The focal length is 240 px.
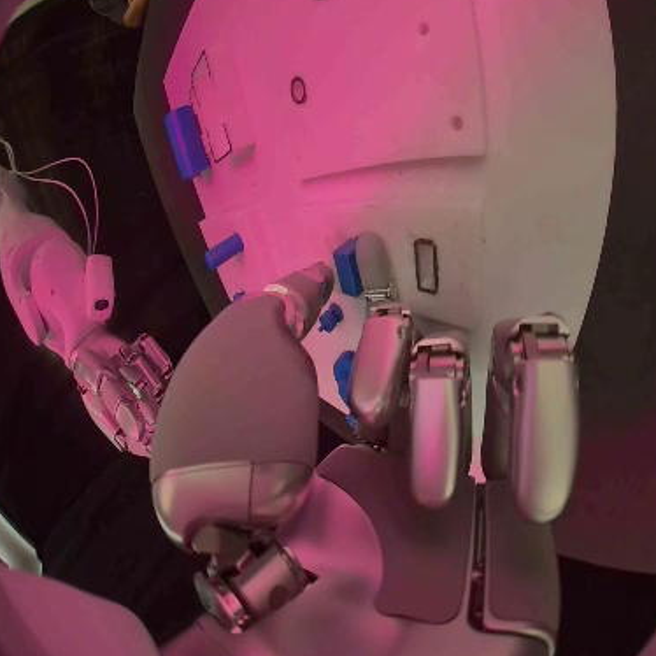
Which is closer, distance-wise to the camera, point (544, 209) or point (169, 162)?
point (544, 209)

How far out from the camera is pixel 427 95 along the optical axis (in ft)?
0.227

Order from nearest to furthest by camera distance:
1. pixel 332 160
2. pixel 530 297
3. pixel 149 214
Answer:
pixel 530 297
pixel 332 160
pixel 149 214

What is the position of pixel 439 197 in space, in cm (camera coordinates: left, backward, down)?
(-5.0, -9.4, -4.7)

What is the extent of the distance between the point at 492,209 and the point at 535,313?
1.82 inches

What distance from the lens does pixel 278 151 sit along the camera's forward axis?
147mm

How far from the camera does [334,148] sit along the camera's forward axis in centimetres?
11.0

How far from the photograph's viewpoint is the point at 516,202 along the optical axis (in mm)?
71

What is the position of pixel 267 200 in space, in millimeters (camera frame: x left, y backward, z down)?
(51, -184, -84)

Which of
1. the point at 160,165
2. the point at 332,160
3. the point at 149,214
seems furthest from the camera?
the point at 149,214

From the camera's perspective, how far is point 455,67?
57 millimetres

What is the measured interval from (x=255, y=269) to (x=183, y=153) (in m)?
0.126

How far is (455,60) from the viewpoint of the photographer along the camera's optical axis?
0.056 metres

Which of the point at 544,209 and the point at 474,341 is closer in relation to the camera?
the point at 544,209

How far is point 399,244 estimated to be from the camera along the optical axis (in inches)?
4.52

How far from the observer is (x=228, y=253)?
0.720 feet

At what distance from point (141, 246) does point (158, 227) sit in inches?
3.97

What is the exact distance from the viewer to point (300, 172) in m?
0.134

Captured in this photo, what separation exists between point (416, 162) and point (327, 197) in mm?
62

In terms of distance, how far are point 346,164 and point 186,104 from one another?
21.5 centimetres

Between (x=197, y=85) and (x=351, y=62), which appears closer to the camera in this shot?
(x=351, y=62)

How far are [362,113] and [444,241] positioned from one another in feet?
0.200

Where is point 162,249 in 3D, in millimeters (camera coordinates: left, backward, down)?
(705, -855, -251)
